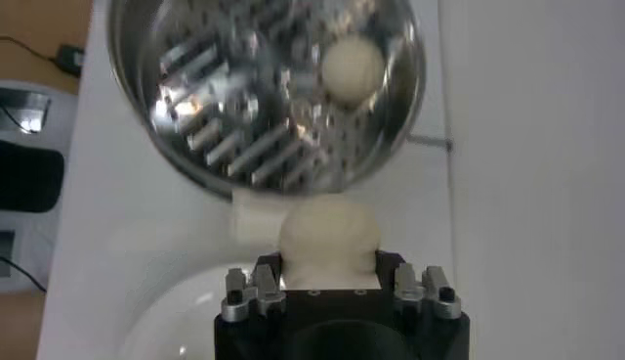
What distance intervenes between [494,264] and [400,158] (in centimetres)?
20.9

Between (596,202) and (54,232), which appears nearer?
(596,202)

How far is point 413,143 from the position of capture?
55.1cm

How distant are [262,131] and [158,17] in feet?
0.532

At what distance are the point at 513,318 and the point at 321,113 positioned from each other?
35.0cm

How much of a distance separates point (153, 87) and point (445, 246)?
472mm

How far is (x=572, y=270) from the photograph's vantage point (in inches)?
13.23

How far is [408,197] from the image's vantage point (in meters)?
0.532

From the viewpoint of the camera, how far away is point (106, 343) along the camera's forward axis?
16.01 inches

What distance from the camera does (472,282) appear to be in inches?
19.09

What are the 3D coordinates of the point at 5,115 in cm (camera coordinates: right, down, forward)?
(-88.9, -19.4, 92.1)

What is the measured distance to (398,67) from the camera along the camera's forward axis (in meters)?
0.345

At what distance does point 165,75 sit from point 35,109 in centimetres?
90.2

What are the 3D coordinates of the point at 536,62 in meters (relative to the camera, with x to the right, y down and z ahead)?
(0.275, -0.151, 0.400)

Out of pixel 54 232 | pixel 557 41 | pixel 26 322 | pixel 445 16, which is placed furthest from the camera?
pixel 26 322

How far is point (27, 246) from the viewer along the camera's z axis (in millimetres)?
840

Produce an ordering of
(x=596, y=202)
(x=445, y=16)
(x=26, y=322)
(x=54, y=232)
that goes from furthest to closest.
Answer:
(x=26, y=322) → (x=54, y=232) → (x=445, y=16) → (x=596, y=202)

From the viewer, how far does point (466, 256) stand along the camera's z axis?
50.4 cm

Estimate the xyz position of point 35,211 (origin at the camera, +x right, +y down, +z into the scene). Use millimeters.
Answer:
(-740, 74, 846)

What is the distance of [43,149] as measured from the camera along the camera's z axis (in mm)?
867

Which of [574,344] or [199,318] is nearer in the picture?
[574,344]

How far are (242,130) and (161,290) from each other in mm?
252

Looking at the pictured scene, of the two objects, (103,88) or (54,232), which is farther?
(54,232)
